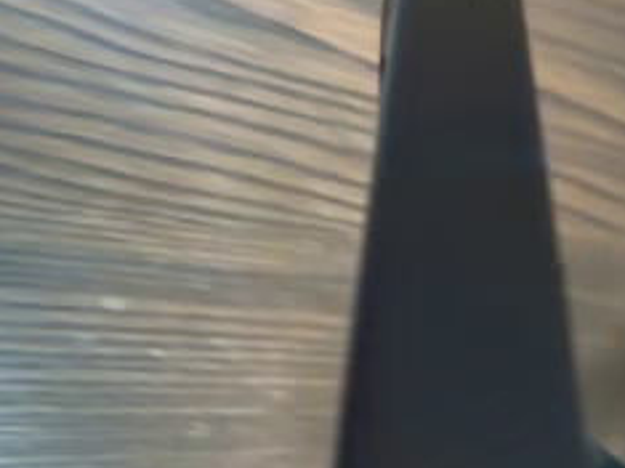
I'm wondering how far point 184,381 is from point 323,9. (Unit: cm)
Looks like 10.0 cm.

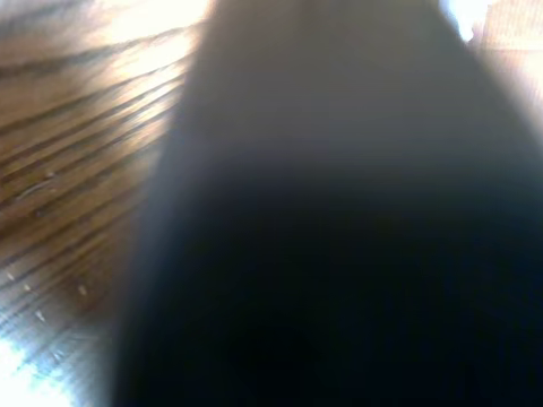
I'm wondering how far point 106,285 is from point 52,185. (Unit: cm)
Looks like 3.7 cm.

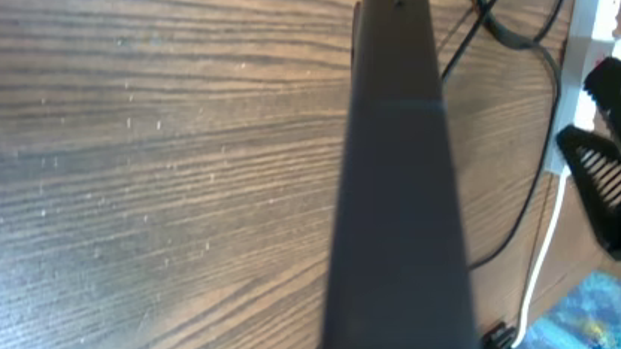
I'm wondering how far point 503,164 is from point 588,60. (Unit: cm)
Looks like 12.9 cm.

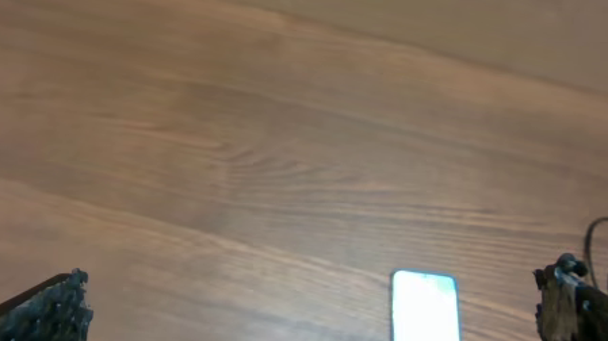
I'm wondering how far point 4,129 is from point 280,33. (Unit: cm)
Looks like 39.7 cm.

